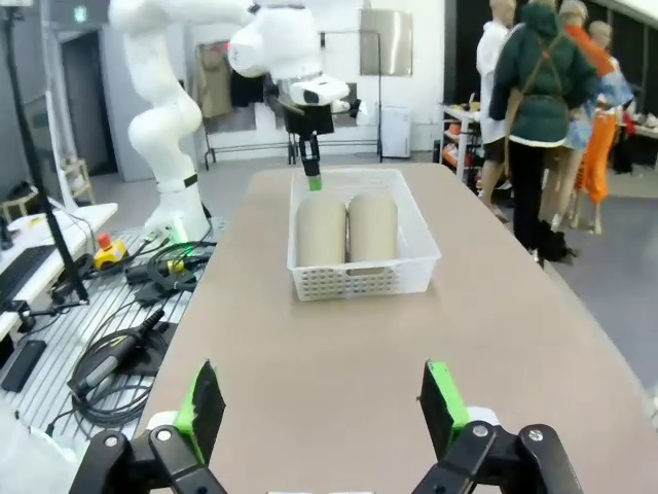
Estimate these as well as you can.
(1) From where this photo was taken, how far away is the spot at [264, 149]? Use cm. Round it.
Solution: Approximately 395 cm
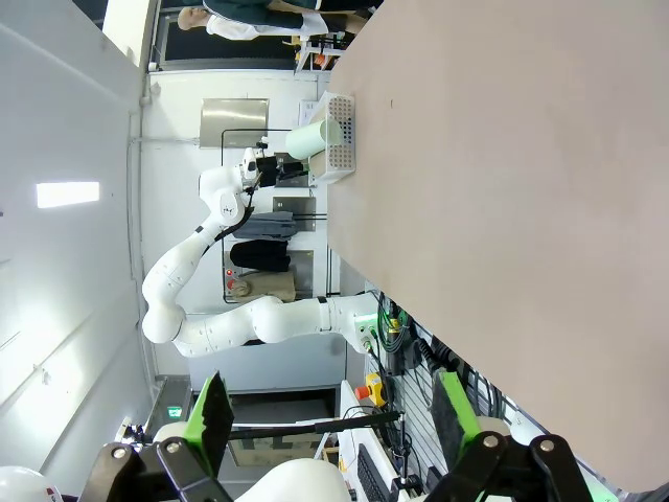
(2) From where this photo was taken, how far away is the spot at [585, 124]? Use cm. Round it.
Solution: Approximately 24 cm
